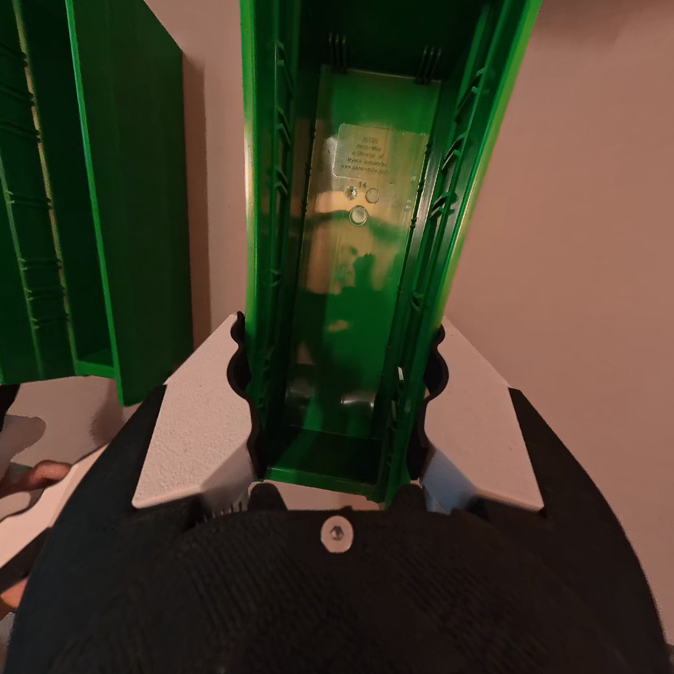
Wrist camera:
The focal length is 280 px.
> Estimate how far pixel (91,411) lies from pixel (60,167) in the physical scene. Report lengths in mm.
I get 267 mm.
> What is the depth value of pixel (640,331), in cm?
23.6 cm.
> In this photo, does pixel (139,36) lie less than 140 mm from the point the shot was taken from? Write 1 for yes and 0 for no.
0
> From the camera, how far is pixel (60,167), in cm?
Somewhere near 22.8 cm.
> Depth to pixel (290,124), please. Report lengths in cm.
14.1 cm.
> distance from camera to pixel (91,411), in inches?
The depth is 13.6 in.
